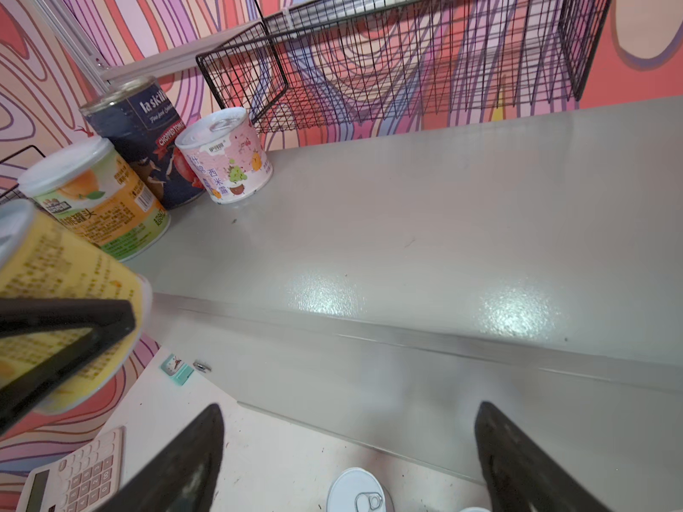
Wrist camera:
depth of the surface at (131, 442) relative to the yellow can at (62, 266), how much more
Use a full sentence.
Compared with the yellow can at (62, 266), the surface at (131, 442) is farther from the lens by 42.4 cm.
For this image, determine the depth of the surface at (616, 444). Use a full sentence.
The distance between the lens and the surface at (616, 444) is 17.0 cm.
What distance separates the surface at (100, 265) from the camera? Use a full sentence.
By my estimate, the surface at (100, 265) is 14.3 cm from the camera.
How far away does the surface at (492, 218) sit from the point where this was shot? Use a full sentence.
From where the picture was taken, the surface at (492, 218) is about 18.4 cm away.
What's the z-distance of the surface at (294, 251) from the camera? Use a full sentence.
The range from the camera to the surface at (294, 251) is 22.0 cm.
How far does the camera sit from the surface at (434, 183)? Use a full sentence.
The surface at (434, 183) lies at roughly 22.6 cm from the camera.
